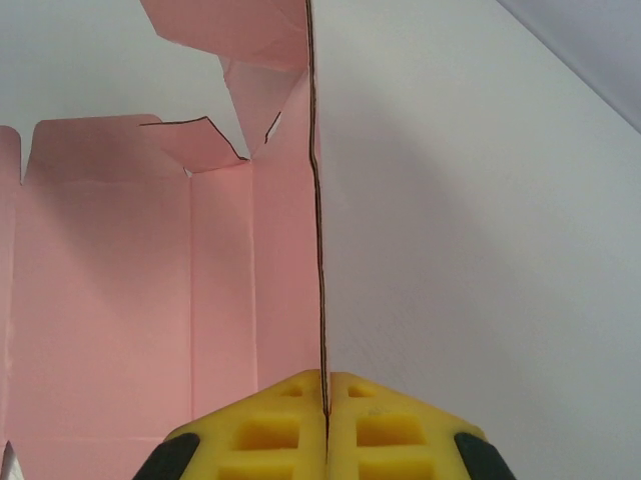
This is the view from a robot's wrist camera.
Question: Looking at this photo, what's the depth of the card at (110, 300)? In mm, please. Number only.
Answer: 235

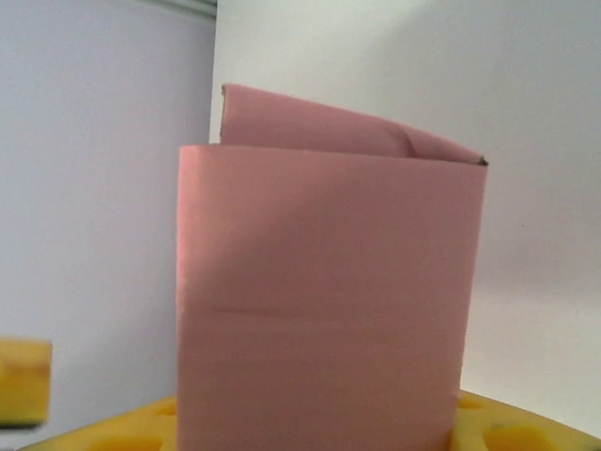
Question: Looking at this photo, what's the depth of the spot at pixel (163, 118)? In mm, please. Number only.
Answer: 723

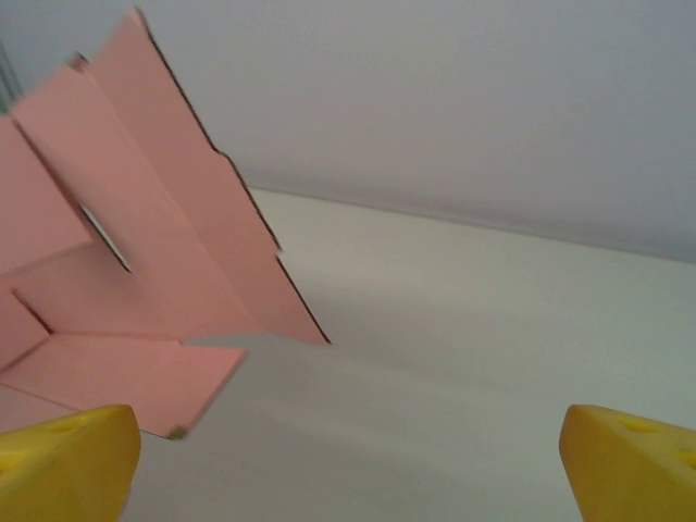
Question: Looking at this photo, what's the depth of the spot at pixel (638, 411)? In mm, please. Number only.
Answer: 336

